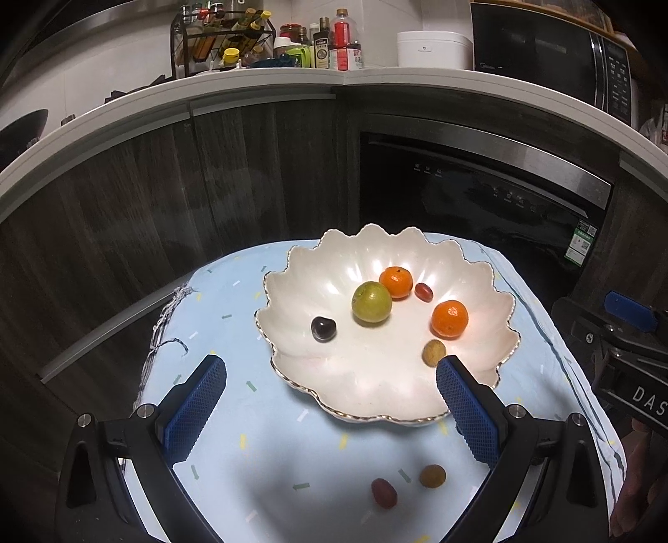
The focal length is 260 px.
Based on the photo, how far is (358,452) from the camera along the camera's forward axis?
0.642 feet

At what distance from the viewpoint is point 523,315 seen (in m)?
0.294

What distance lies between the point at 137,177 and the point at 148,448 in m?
0.464

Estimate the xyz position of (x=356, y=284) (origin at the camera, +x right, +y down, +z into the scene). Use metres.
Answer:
(0.039, -0.001, 0.360)

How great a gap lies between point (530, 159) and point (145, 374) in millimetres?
677

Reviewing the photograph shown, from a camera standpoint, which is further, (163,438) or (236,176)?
(236,176)

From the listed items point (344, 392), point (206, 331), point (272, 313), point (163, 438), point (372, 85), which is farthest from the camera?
point (372, 85)

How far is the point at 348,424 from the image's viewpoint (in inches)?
8.64

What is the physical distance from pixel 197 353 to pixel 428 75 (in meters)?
0.601

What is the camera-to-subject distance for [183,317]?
0.325 meters

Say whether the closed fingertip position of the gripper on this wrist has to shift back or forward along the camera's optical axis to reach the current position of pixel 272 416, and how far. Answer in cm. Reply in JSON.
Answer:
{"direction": "forward", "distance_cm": 9.6}

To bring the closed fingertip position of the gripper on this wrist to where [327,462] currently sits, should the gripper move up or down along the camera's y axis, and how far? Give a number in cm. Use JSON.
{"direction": "down", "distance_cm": 12.3}

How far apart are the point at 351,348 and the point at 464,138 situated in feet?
1.449

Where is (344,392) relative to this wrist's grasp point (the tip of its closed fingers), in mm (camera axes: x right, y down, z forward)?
(15, 69, 102)

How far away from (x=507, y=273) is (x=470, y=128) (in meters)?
0.283

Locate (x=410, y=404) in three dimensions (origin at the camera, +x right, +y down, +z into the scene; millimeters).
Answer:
(77, 113, 215)

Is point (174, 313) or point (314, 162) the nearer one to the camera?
point (174, 313)

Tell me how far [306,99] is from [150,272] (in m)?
0.504

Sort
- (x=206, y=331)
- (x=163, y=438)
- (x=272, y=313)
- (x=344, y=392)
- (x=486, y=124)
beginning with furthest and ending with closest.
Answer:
1. (x=486, y=124)
2. (x=206, y=331)
3. (x=272, y=313)
4. (x=344, y=392)
5. (x=163, y=438)

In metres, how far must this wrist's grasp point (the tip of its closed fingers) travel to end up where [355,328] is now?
0.177

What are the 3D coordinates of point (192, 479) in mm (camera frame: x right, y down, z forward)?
(-128, 183, 164)

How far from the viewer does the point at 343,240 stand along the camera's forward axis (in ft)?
1.194

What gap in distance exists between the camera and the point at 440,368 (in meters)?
0.104

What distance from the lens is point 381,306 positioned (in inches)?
11.21

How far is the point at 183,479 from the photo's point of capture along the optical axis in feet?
0.531

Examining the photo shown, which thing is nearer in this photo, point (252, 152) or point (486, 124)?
point (486, 124)

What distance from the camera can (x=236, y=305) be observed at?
34.8 centimetres
